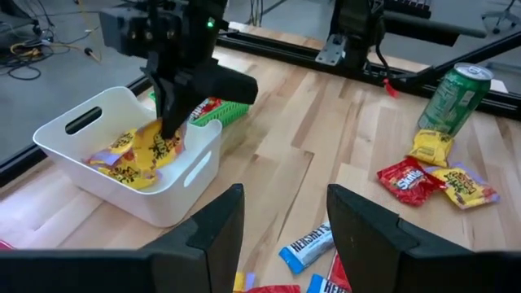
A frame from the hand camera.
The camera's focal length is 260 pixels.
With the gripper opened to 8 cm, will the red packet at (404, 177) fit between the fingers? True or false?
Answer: True
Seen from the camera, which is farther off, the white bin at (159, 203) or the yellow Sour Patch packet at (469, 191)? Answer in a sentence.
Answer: For the white bin at (159, 203) versus the yellow Sour Patch packet at (469, 191), the deeper object is the yellow Sour Patch packet.
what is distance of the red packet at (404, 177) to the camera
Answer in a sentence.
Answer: The estimated depth of the red packet at (404, 177) from the camera is 38 cm.
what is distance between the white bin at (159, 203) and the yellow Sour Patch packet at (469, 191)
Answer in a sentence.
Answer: From the white bin at (159, 203) to the yellow Sour Patch packet at (469, 191) it is 41 cm.
